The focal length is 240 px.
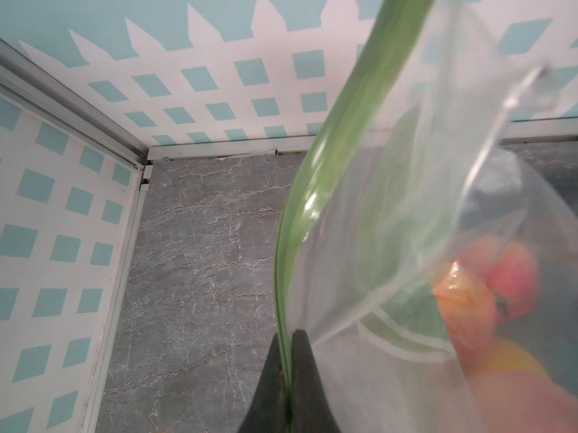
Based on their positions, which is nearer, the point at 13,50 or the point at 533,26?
the point at 533,26

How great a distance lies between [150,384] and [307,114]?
1.233 feet

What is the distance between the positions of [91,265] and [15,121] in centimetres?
21.0

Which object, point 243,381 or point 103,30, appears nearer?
point 103,30

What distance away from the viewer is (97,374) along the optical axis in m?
0.314

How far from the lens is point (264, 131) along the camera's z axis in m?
0.340

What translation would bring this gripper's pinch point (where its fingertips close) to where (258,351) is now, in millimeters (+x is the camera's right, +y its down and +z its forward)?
(-40, 114, 219)

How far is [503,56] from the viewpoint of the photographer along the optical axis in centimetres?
23.9

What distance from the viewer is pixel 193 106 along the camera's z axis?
307 millimetres

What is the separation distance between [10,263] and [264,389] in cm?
39.6

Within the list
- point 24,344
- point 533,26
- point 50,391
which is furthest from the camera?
point 50,391

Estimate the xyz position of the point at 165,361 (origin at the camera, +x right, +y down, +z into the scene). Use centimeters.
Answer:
(-15.9, 17.3, 31.6)

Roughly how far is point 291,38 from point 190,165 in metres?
0.264

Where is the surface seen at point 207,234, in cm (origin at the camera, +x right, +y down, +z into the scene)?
(-12.5, 2.5, 37.4)

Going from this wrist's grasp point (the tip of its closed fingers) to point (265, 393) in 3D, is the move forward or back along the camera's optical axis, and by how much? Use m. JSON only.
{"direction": "back", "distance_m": 0.030}

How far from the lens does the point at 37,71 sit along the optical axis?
26.8 centimetres

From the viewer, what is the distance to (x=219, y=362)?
12.32 inches

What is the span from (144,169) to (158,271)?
0.177 m

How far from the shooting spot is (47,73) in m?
0.270

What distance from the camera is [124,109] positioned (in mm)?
317

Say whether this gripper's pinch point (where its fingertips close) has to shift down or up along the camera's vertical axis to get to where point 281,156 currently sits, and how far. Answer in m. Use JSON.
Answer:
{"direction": "up", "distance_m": 0.139}

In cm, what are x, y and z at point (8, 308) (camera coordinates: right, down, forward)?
(-33.7, 10.3, 29.4)

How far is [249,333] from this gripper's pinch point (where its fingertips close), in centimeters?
25.2

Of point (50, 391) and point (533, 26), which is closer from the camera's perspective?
point (533, 26)

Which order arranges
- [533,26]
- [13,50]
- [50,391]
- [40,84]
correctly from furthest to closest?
[50,391]
[40,84]
[13,50]
[533,26]

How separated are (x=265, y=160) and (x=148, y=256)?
8.92 inches

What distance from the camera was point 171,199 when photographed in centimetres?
40.0
